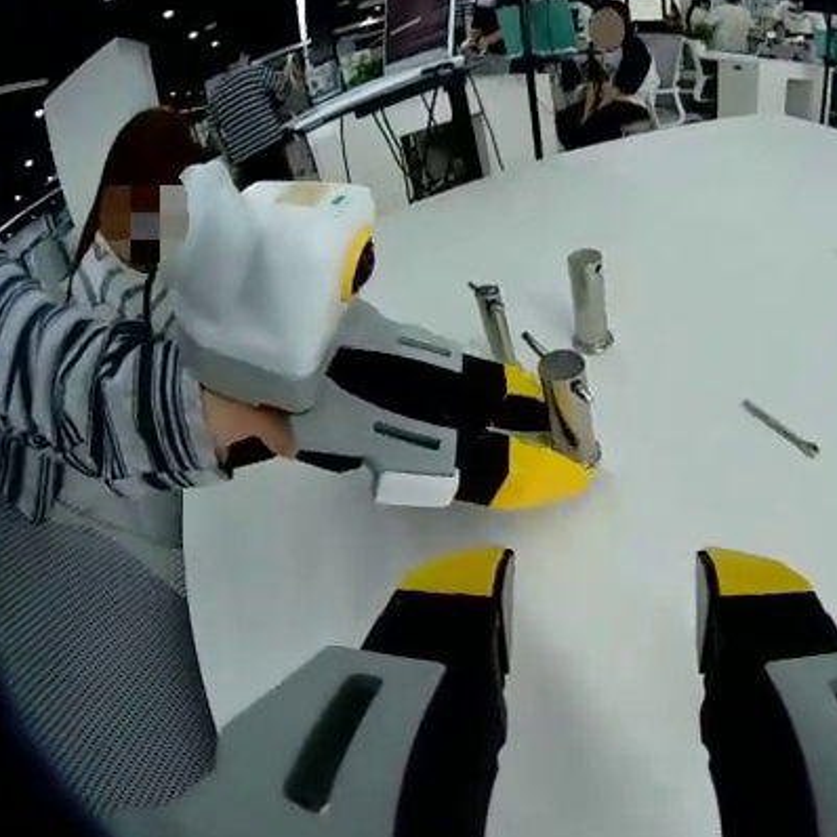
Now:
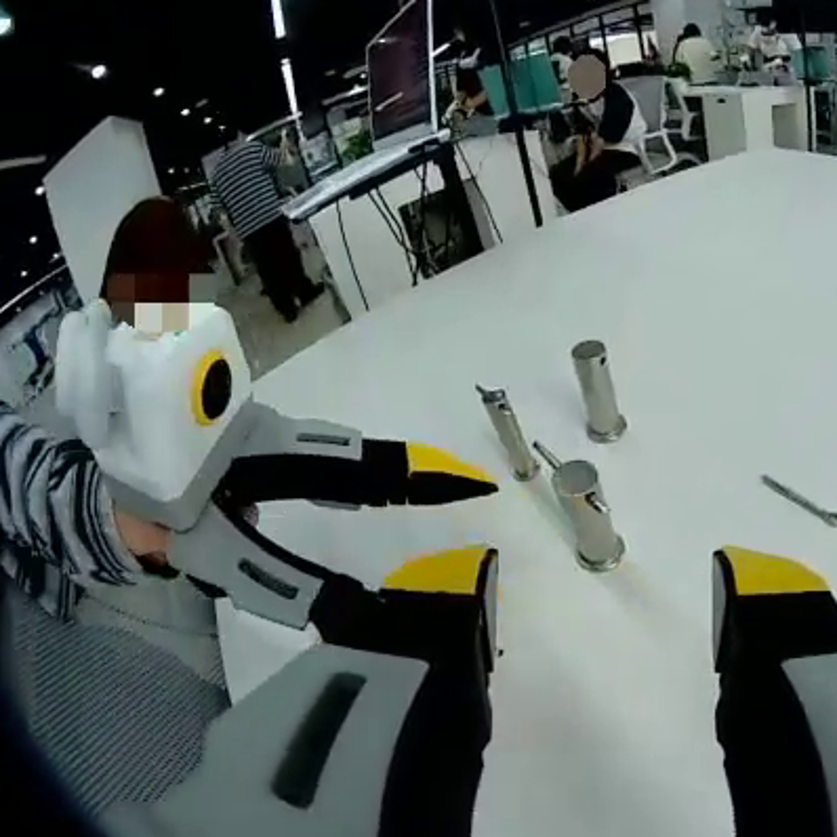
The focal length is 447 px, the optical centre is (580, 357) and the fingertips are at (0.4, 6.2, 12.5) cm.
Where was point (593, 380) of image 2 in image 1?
[586, 290]
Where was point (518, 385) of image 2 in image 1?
[509, 294]
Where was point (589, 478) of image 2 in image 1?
[576, 367]
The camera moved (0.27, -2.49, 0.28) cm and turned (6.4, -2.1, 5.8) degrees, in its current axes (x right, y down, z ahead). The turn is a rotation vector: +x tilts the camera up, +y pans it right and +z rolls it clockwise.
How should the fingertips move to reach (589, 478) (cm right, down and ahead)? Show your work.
In image 1: (576, 367)
Lens distortion: small
Corrected for the turn = (576, 367) rotated by (-6.4, 2.1, -5.8) degrees = (596, 417)
Parallax in y = 417 - 478 = -61 px
Pixels from centre = 417 - 357 = 60 px
Depth = (focal length * move down - pixels from centre * move ahead) / parallax = (447 * (-2.49) - 60 * 0.28) / (-61) = (-1113.03 - 16.8) / (-61) = -1129.83 / (-61) = 18.5 cm
Right of the camera ≈ 0.4 cm
Down from the camera ≈ 5.2 cm
Offset = (right, down, depth) - fingertips = (0.4, 5.2, 18.5) - (0.4, 6.2, 12.5) = (0.0, -1.0, 6.0) cm
Between the fingers? no
